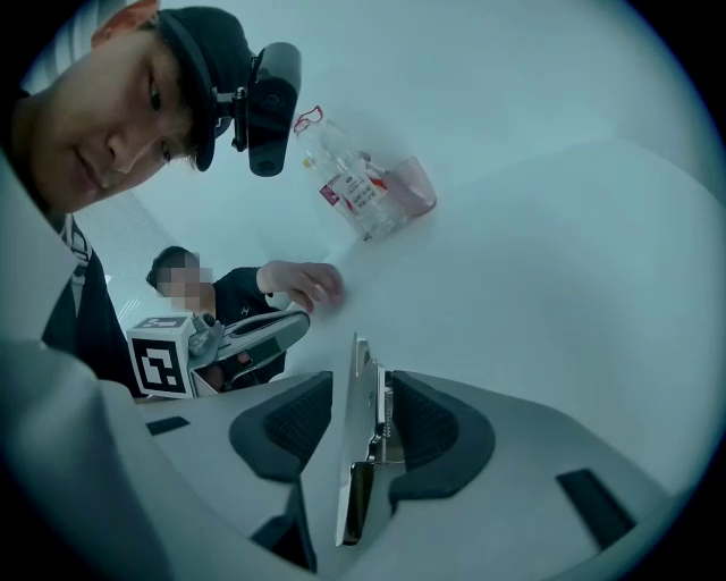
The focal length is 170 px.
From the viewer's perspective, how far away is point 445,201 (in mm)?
326

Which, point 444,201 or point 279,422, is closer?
point 279,422

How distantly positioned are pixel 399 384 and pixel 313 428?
5.0 cm

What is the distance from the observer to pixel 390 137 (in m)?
0.316

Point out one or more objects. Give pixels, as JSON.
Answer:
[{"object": "clip", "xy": [361, 437]}]

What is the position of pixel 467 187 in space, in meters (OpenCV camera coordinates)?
(0.209, -0.200, 0.282)

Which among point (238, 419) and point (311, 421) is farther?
point (311, 421)

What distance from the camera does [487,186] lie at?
0.827 feet

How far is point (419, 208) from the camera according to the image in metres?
0.357

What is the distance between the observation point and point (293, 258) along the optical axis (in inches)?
26.43

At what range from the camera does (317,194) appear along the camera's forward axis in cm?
49.1

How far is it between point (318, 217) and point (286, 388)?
21.52 inches

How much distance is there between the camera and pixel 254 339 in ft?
0.534

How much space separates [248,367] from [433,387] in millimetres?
185

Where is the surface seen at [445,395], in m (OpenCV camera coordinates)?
(0.037, 0.048, 0.065)

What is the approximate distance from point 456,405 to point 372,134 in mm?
501

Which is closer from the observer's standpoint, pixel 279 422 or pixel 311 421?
pixel 279 422

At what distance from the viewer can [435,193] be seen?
0.333 metres
